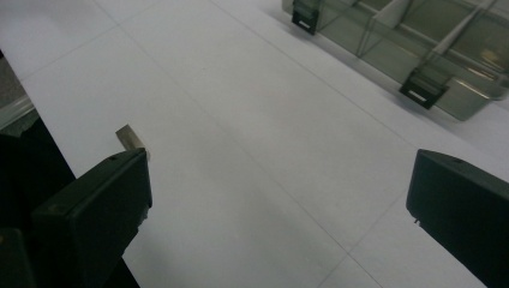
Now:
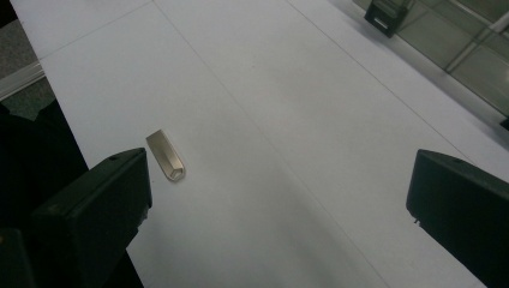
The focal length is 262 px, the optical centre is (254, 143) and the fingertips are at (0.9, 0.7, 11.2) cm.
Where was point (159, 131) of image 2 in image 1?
[126, 125]
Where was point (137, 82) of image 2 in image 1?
[107, 89]
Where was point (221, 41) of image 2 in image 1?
[176, 51]
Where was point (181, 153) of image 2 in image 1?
[148, 143]
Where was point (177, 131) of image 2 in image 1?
[142, 125]
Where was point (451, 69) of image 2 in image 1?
[361, 53]
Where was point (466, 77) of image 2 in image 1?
[372, 59]
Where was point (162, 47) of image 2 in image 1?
[127, 60]
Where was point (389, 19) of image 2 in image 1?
[308, 20]
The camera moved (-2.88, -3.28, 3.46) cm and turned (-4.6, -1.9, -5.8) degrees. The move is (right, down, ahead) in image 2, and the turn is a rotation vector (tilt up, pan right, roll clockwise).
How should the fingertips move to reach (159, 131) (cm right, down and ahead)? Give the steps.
In image 1: (126, 125)
Lens distortion: small
Without the rotation = (126, 125) rotated by (4.6, 1.9, 5.8) degrees = (139, 92)
Shift in y = 92 - 131 = -39 px
Pixels from centre = 92 - 143 = -51 px
Depth = (focal length * move down - pixels from centre * move ahead) / shift = (262 * (-3.28) - (-51) * 3.46) / (-39) = (-859.36 - (-176.46)) / (-39) = -682.9 / (-39) = 17.5 cm
Right of the camera = (x - centre x) * depth / focal length = (159 - 254) * 17.5 / 262 = -6.3 cm
Down from the camera = (y - centre y) * depth / focal length = (131 - 143) * 17.5 / 262 = -0.8 cm
From the fingertips = (right, down, depth) - fingertips = (-6.3, -0.8, 17.5) - (0.9, 0.7, 11.2) = (-7.2, -1.5, 6.3) cm
Between the fingers? no
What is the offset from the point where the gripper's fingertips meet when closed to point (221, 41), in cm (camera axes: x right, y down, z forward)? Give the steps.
In image 1: (176, 51)
Lens distortion: small
Without the rotation = (176, 51) rotated by (4.6, 1.9, 5.8) degrees = (194, 20)
Shift in x = 194 - 221 = -27 px
Pixels from centre = 194 - 254 = -60 px
Depth = (focal length * move right - pixels from centre * move ahead) / shift = (262 * (-2.88) - (-60) * 3.46) / (-27) = (-754.56 - (-207.6)) / (-27) = -546.96 / (-27) = 20.3 cm
Right of the camera = (x - centre x) * depth / focal length = (221 - 254) * 20.3 / 262 = -2.6 cm
Down from the camera = (y - centre y) * depth / focal length = (41 - 143) * 20.3 / 262 = -7.9 cm
From the fingertips = (right, down, depth) - fingertips = (-2.6, -7.9, 20.3) - (0.9, 0.7, 11.2) = (-3.5, -8.6, 9.1) cm
Between the fingers? no
